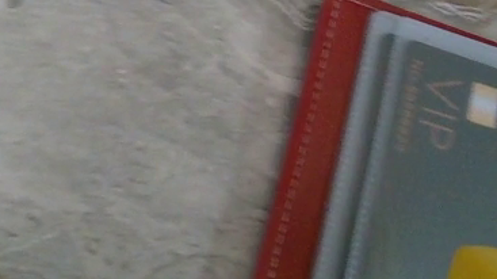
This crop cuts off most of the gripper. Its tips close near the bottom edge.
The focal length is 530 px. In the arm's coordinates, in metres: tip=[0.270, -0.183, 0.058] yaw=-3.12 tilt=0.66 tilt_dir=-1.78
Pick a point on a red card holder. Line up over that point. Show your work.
Red card holder: pixel (285, 262)
Spot straight below the gripper: (151, 246)
Gap right in the image ~ 0.035 m
Gap up in the image ~ -0.005 m
Image right, in the arm's axes = (cos(yaw), sin(yaw)) = (cos(-3.12), sin(-3.12)) = (-1.000, -0.022)
Image up, in the arm's axes = (-sin(yaw), cos(yaw)) = (0.022, -1.000)
Move = gap right * image right + gap up * image up = 0.035 * (-1.000, -0.022) + (-0.005) * (0.022, -1.000) = (-0.035, 0.004) m
Target = tip + move = (0.270, -0.183) + (-0.035, 0.004) = (0.235, -0.179) m
Distance to move = sqrt((-0.035)**2 + 0.004**2) = 0.035 m
Already lined up (within 0.02 m)? 0.035 >= 0.02, so no
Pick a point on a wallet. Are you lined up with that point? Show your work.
Wallet: pixel (439, 140)
Spot straight below the gripper: (151, 246)
Gap right in the image ~ 0.077 m
Gap up in the image ~ 0.026 m
Image right, in the arm's axes = (cos(yaw), sin(yaw)) = (cos(-3.12), sin(-3.12)) = (-1.000, -0.022)
Image up, in the arm's axes = (-sin(yaw), cos(yaw)) = (0.022, -1.000)
Move = gap right * image right + gap up * image up = 0.077 * (-1.000, -0.022) + 0.026 * (0.022, -1.000) = (-0.076, -0.028) m
Target = tip + move = (0.270, -0.183) + (-0.076, -0.028) = (0.194, -0.211) m
Distance to move = sqrt((-0.076)**2 + (-0.028)**2) = 0.081 m
Lined up (within 0.02 m)? 0.081 >= 0.02, so no
